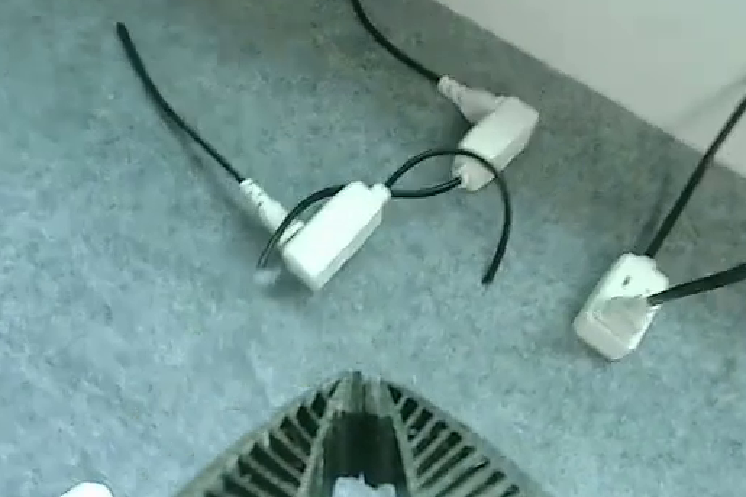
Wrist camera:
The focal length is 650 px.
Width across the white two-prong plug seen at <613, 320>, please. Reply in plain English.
It's about 31 millimeters across.
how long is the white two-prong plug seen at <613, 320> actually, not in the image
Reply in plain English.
Around 56 millimeters, longest side.
